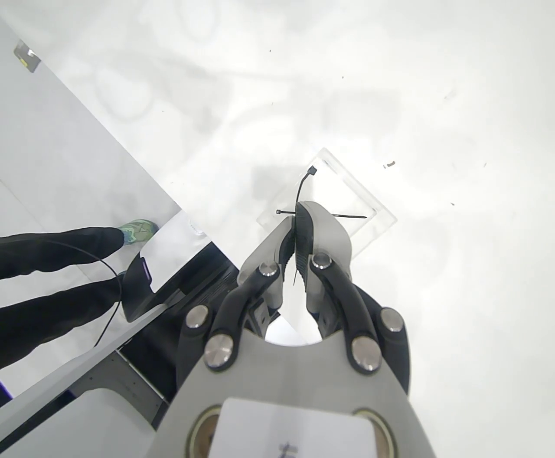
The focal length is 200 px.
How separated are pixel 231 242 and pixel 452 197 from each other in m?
0.252

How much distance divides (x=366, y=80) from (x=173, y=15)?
0.217m

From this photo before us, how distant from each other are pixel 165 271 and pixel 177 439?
0.723m

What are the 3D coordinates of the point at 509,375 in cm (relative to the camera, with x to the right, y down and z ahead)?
(25.2, 18.9, 22.3)

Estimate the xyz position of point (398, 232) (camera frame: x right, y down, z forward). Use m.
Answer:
(0.117, 0.020, 0.215)

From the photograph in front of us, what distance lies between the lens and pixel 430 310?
22.3 cm

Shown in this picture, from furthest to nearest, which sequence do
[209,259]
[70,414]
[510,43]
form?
[209,259], [70,414], [510,43]

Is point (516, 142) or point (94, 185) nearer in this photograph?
point (516, 142)

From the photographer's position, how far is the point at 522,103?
18.5 cm

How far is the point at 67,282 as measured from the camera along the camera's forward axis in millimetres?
1162

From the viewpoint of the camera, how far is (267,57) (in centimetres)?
20.3

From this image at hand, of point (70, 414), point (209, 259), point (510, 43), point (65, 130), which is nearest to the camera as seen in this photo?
point (510, 43)

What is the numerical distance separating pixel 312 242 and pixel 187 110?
0.222 m

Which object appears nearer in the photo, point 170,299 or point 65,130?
point 170,299

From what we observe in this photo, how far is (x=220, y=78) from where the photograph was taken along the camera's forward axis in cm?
21.1

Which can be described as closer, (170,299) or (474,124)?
(474,124)

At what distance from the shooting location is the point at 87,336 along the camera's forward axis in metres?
1.160

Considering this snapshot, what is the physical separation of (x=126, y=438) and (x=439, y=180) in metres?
0.510

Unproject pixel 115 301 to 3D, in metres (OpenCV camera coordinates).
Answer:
(-0.722, 0.353, 0.781)

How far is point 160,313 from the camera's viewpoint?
0.565 meters

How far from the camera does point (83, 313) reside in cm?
67.3

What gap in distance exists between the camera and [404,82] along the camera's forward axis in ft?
0.633

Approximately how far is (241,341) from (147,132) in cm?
26.7
